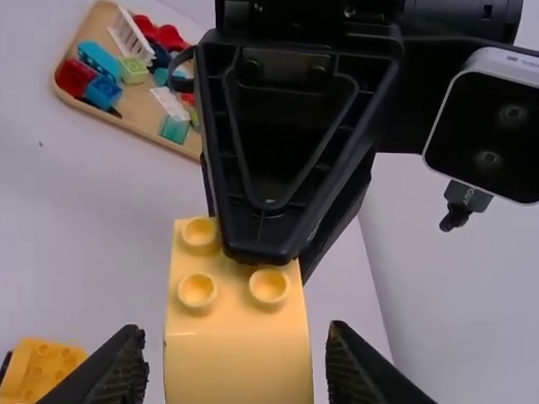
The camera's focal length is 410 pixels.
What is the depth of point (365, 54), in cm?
12.5
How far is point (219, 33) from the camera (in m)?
0.14
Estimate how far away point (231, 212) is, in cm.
9.9
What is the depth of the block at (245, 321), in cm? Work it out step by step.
Physical size: about 3.1 cm
Edge pixels: (165, 325), (306, 319)
Size in the image = sqrt((306 - 165)^2 + (325 - 319)^2) = 141 px
Distance from the camera = focal length * physical size / size in the image = 410 * 3.1 / 141 = 9.0 cm
